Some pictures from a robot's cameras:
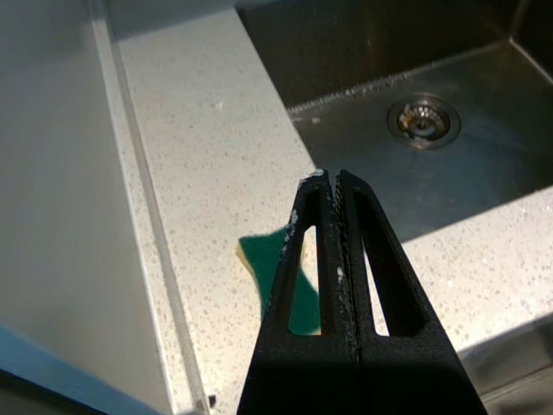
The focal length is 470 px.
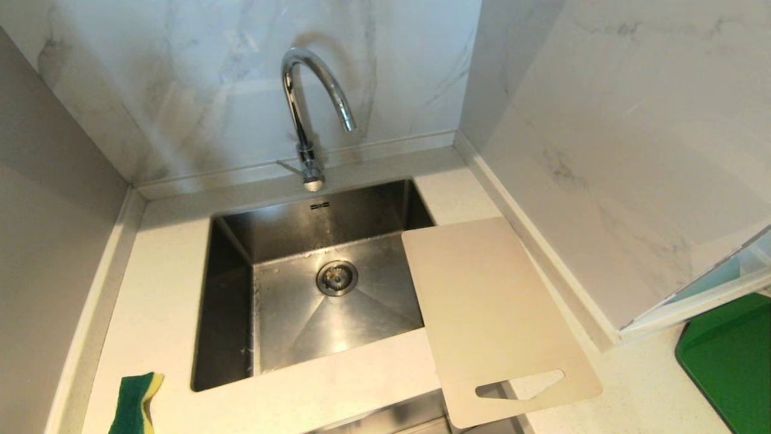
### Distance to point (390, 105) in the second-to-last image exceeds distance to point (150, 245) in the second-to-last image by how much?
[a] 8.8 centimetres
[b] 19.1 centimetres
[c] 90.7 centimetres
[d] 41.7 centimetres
[d]

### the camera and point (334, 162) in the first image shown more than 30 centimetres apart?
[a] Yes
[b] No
[a]

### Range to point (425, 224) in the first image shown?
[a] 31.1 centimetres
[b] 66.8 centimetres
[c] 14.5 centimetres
[b]

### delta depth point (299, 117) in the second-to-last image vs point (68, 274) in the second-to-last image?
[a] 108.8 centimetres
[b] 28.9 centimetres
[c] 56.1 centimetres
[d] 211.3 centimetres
[c]

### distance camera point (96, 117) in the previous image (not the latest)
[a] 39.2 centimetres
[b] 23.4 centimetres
[a]

